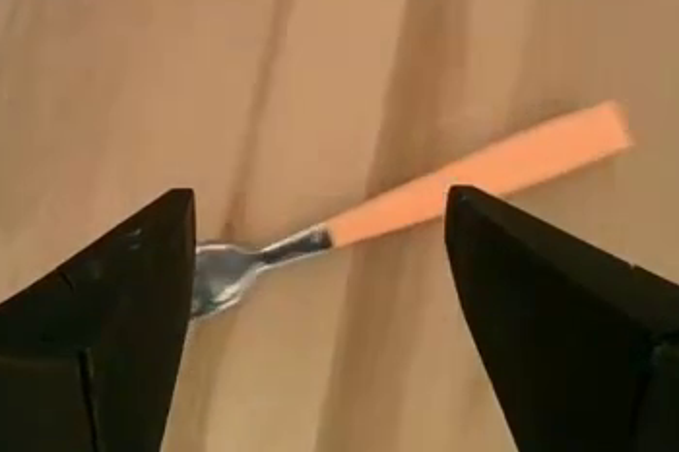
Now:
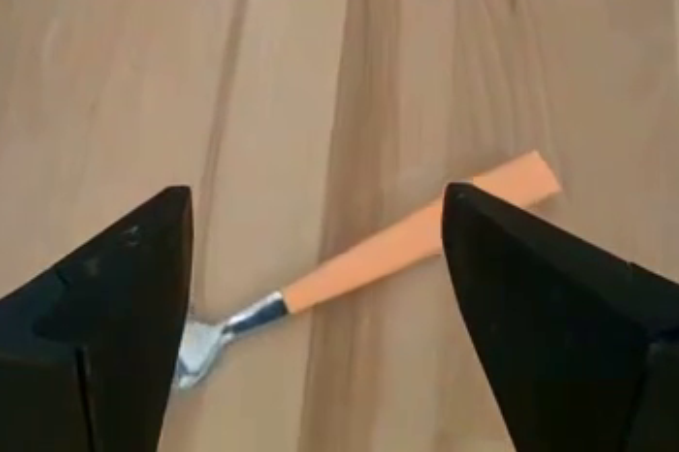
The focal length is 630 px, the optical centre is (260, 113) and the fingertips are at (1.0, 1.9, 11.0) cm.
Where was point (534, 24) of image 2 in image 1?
out of view
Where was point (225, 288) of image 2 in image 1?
[265, 217]
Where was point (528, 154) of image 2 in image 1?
[600, 105]
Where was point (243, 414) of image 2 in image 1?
[274, 343]
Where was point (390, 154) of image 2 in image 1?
[452, 94]
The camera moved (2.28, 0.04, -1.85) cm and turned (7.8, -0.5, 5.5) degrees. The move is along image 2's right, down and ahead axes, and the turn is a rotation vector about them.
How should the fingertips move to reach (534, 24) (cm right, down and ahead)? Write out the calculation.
In image 1: out of view, so can't triangulate
Depth by eye ~ 28.0 cm
Right of the camera = (x - centre x) * depth / focal length = (534 - 260) * 28.0 / 630 = 12.2 cm
Down from the camera = (y - centre y) * depth / focal length = (24 - 113) * 28.0 / 630 = -4.0 cm
Offset = (right, down, depth) - fingertips = (12.2, -4.0, 28.0) - (1.0, 1.9, 11.0) = (11.2, -5.9, 17.0) cm
Would the fingertips close on that exact spot? no
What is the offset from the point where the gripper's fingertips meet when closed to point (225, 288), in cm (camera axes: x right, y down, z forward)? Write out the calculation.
In image 1: (265, 217)
Lens distortion: small
Without the rotation = (265, 217) rotated by (-7.8, 0.5, -5.5) degrees = (285, 306)
Shift in x = 285 - 225 = 60 px
Pixels from centre = 285 - 260 = 25 px
Depth = (focal length * move right - pixels from centre * move ahead) / shift = (630 * 2.28 - 25 * (-1.85)) / 60 = (1436.4 - (-46.25)) / 60 = 1482.65 / 60 = 24.7 cm
Right of the camera = (x - centre x) * depth / focal length = (225 - 260) * 24.7 / 630 = -1.4 cm
Down from the camera = (y - centre y) * depth / focal length = (288 - 113) * 24.7 / 630 = 6.9 cm
Offset = (right, down, depth) - fingertips = (-1.4, 6.9, 24.7) - (1.0, 1.9, 11.0) = (-2.4, 5.0, 13.7) cm
Would the fingertips close on that exact spot? no
